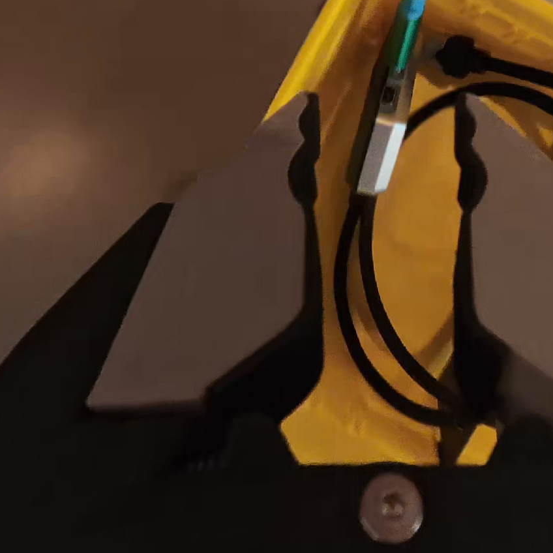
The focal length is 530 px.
[request] how far away is pixel (322, 182) from the camera in this shot
[reply] Approx. 30.4 centimetres.
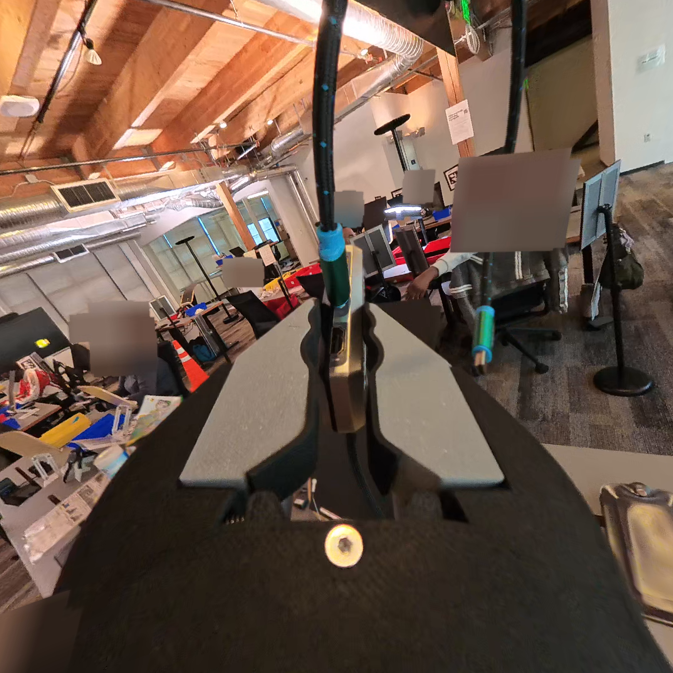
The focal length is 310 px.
[request] how far away is pixel (176, 403) from the camera in this shot
[reply] Approx. 156.6 centimetres.
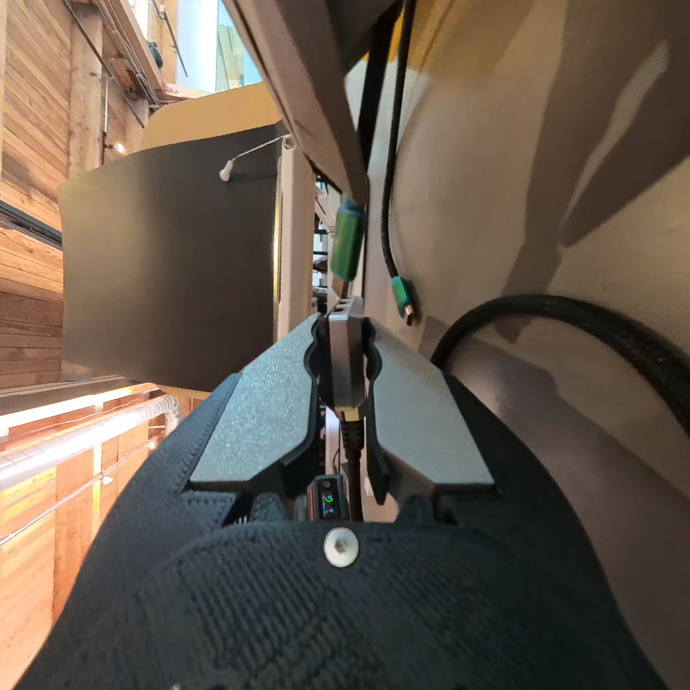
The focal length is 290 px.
[request] how far away is pixel (594, 96) from the camera in this shot
[reply] Approx. 8.8 centimetres.
